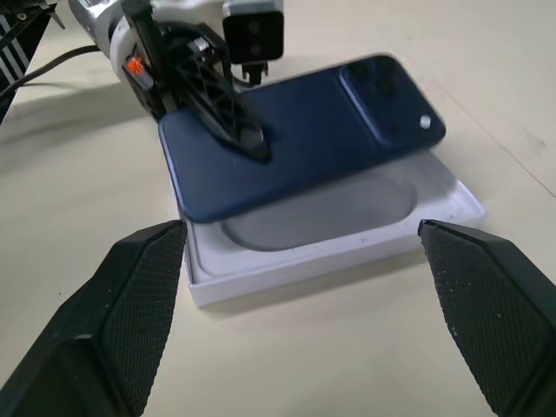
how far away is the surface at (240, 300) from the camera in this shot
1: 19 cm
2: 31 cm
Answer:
1
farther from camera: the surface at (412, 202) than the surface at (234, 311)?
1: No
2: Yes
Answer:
2
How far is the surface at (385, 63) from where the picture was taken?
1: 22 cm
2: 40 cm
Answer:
1
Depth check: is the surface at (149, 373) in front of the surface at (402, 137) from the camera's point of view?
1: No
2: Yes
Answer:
2
